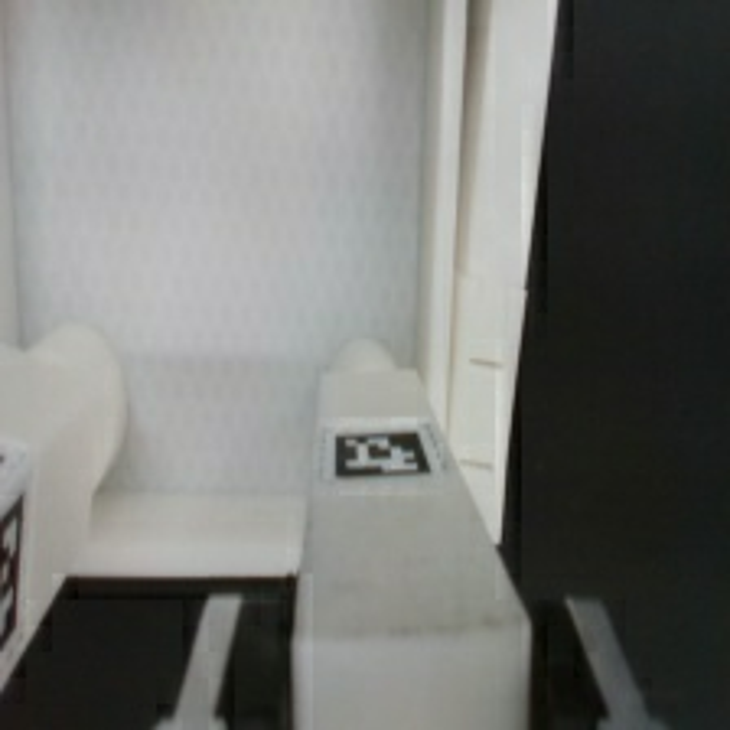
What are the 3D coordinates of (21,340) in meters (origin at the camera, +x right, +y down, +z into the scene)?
(-0.123, -0.004, 0.182)

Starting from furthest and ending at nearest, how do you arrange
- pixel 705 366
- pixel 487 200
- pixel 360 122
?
pixel 705 366 → pixel 360 122 → pixel 487 200

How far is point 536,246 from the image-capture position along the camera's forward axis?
197 millimetres

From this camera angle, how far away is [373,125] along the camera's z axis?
0.606 ft

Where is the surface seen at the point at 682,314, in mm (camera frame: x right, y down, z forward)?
(125, -10, 207)

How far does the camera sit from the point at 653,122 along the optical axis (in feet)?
0.641

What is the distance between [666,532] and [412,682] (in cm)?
19.3

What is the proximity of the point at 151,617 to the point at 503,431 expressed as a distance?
141 mm

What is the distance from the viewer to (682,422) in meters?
0.214

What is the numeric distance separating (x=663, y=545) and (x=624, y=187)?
90mm

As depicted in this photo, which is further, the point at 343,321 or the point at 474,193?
the point at 343,321

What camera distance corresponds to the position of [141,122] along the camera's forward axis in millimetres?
177

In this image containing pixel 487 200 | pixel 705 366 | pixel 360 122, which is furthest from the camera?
pixel 705 366

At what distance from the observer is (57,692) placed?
0.203m

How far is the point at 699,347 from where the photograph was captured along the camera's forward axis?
0.210 meters

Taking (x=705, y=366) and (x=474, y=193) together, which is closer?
(x=474, y=193)

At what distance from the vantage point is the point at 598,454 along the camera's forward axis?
212 millimetres

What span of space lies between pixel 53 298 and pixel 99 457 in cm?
4.2

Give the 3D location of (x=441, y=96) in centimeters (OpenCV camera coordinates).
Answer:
(2.2, -4.6, 16.1)

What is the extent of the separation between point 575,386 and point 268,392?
12.1 centimetres

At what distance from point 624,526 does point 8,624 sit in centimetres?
21.4

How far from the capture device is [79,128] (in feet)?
0.573

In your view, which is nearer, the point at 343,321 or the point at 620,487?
the point at 343,321
